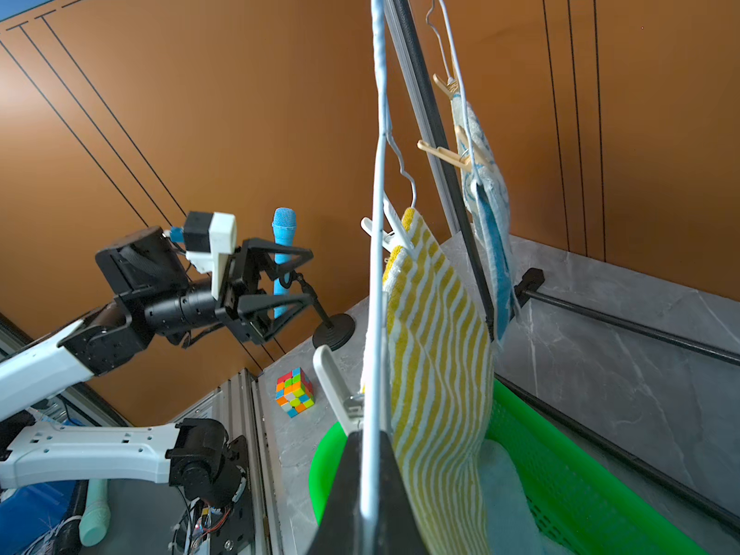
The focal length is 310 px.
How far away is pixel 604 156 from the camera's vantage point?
1.654ft

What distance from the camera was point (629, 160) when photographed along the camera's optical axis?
476 mm

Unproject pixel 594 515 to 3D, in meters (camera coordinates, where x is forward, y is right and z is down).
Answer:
(0.305, 0.216, 0.213)

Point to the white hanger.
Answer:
[375, 297]

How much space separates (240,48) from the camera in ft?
2.00

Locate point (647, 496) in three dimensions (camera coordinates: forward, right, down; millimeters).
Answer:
(340, 298, 219)

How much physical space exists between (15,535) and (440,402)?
988 millimetres

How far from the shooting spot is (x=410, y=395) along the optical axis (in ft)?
0.65

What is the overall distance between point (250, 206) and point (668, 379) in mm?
785

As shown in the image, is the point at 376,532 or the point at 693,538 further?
the point at 693,538

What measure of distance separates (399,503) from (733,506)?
0.45 m

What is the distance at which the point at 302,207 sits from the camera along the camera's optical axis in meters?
0.76

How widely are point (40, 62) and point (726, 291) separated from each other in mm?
1139

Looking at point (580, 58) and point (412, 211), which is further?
point (580, 58)

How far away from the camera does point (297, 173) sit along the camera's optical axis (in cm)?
72.9

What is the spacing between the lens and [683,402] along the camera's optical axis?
390 mm

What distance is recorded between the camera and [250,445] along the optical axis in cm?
62.7
